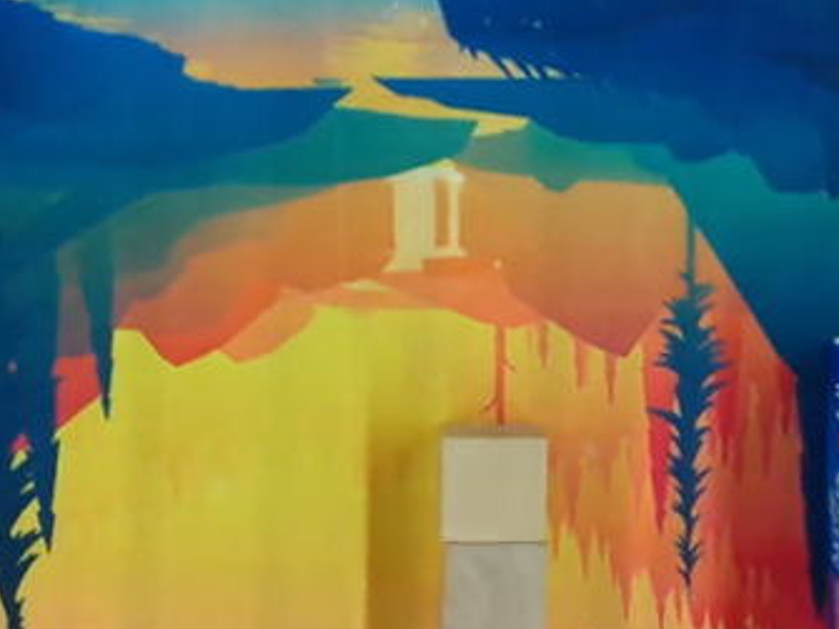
Operator: How far should the jaws open to grab the tan block at pixel [494, 454]? No need to be exact.
Robot: ~3 centimetres
Operator: How far into the scene is the tan block at pixel [494, 454], counting from the camera? No need to be exact.
Robot: ~31 centimetres
